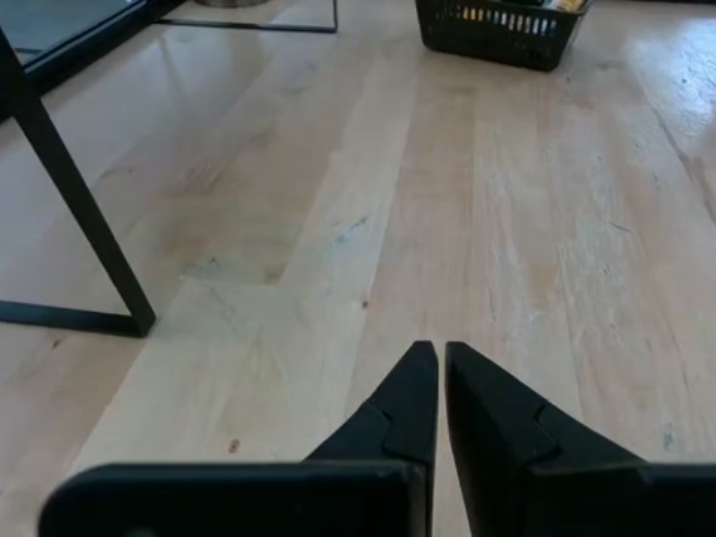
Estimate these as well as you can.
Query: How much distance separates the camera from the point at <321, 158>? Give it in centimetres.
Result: Roughly 34.0cm
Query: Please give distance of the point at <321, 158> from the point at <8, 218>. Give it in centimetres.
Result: Roughly 19.4cm
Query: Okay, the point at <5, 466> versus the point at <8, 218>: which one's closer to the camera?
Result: The point at <5, 466>
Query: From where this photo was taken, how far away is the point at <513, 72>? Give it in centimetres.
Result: Roughly 43.9cm
